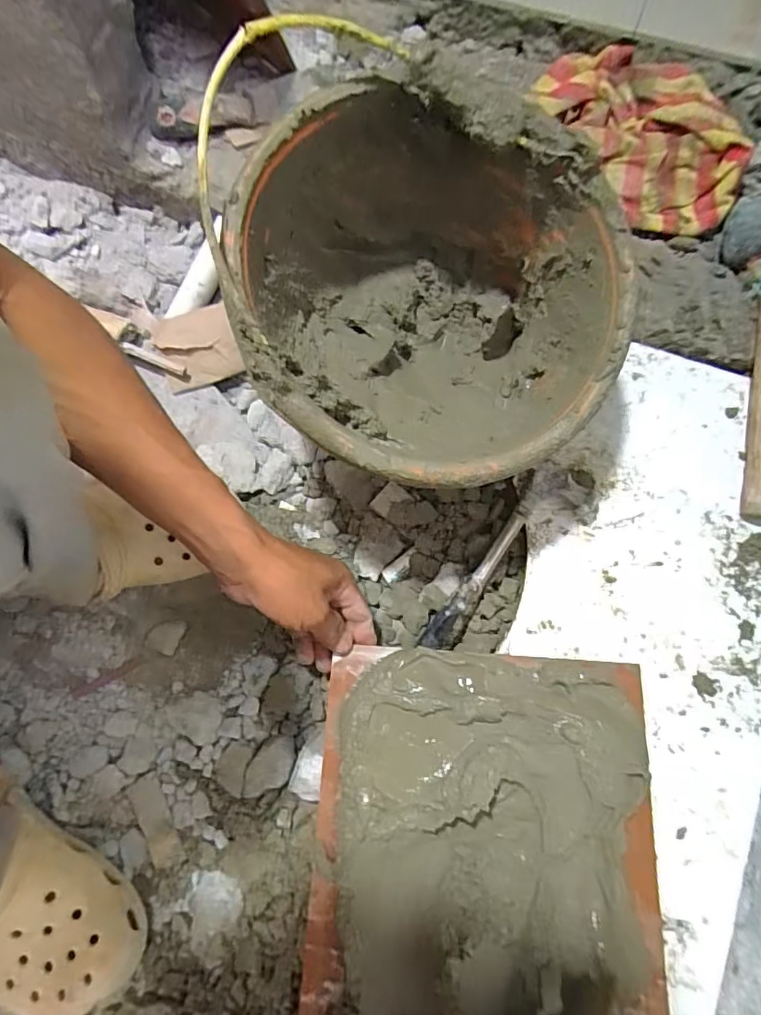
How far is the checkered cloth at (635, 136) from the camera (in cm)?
51.4
